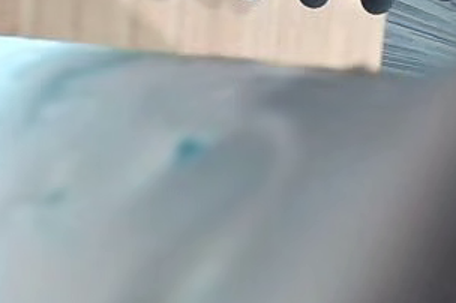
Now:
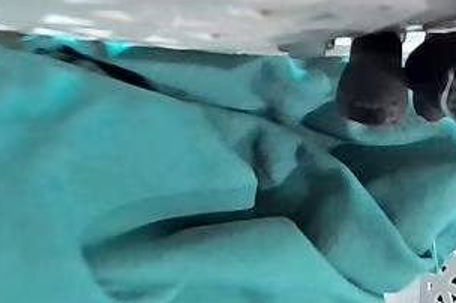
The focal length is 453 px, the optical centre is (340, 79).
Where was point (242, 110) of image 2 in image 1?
out of view
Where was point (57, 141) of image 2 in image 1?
out of view
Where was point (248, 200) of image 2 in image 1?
out of view
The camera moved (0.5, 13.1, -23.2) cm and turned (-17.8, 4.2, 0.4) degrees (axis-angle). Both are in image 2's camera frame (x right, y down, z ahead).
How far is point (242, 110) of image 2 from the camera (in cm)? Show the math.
Match in image 1: out of view, so can't triangulate
Depth by eye ≈ 15.2 cm
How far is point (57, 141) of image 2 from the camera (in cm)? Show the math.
Match in image 1: out of view, so can't triangulate
Depth by eye ≈ 11.7 cm
